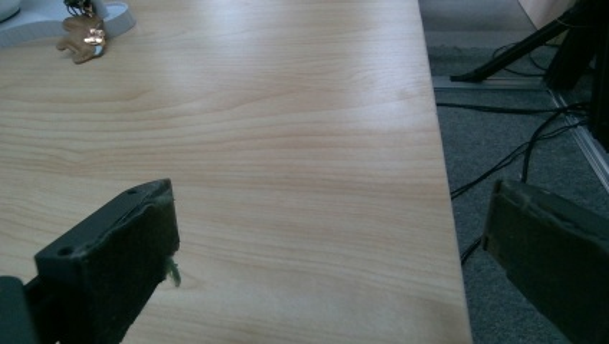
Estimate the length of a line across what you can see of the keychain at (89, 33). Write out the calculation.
Actual span ≈ 3.8 cm
Edge pixels: (64, 28), (103, 36)
Apparent span = √((103 − 64)² + (36 − 28)²) = 40 px
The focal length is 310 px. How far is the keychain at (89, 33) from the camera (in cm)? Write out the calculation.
Depth = focal length × actual span / apparent span = 310 × 3.8 / 40 = 29.4 cm
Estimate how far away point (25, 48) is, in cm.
31.0
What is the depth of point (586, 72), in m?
1.178
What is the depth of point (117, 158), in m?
0.183
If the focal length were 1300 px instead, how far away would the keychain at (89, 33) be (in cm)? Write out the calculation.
Depth = focal length × actual span / apparent span = 1300 × 3.8 / 40 = 123.5 cm
